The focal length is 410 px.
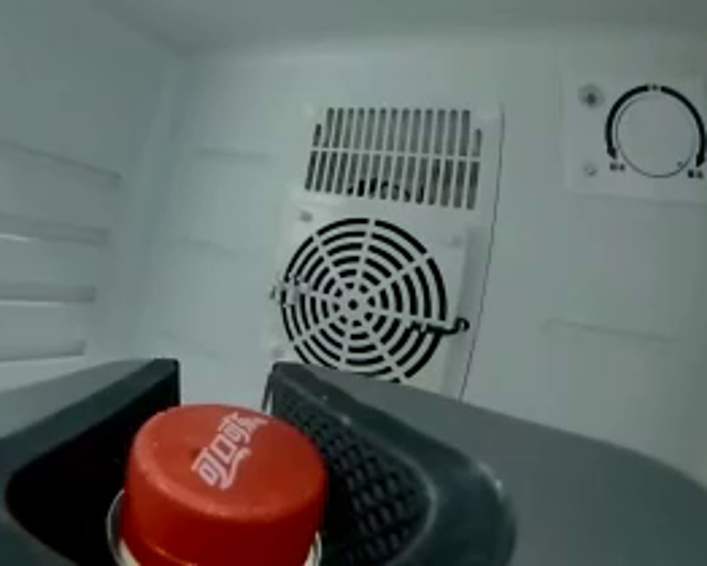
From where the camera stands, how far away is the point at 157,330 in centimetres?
25.5

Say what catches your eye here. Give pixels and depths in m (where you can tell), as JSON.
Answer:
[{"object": "soda bottle", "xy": [222, 494]}, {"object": "dial", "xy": [654, 138]}, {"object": "fan grille", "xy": [371, 295], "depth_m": 0.200}]

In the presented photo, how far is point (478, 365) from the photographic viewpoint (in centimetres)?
19.3

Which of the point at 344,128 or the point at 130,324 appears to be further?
the point at 130,324

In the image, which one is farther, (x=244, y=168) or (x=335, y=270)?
(x=244, y=168)

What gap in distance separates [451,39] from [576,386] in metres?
0.166

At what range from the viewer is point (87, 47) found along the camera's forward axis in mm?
177

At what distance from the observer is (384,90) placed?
0.202 m

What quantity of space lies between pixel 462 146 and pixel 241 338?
15.6cm

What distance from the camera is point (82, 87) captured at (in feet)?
0.612

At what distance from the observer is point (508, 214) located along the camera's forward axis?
187mm

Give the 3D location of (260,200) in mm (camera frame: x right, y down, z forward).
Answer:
(-53, -47, 229)

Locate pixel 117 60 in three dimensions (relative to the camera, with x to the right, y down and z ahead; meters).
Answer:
(-0.145, -0.137, 0.198)

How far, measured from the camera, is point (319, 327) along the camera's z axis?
0.209m

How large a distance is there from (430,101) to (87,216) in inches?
8.70

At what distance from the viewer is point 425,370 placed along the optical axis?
7.80 inches

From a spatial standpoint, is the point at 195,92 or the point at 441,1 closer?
the point at 441,1

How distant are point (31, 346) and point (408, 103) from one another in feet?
0.888
